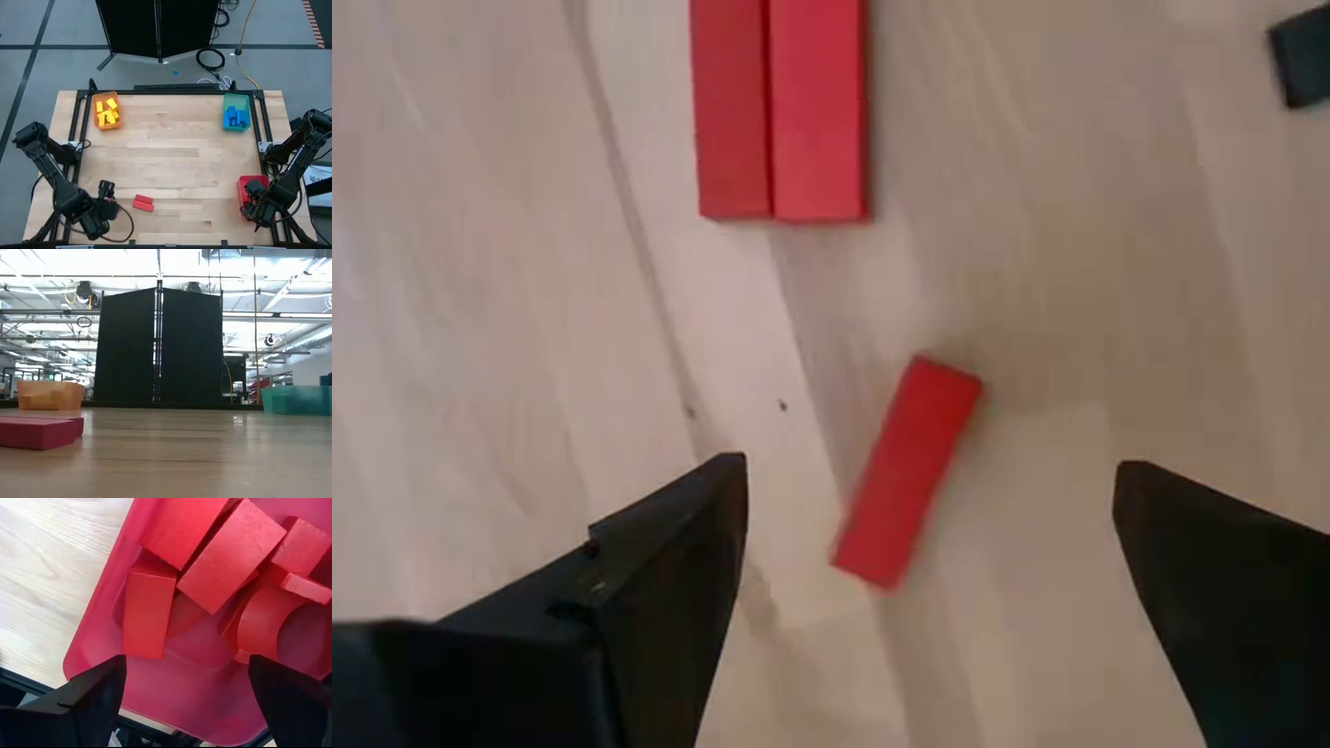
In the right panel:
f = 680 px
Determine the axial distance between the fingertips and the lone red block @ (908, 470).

Approx. 0.103 meters.

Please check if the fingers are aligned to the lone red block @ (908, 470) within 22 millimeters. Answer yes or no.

No

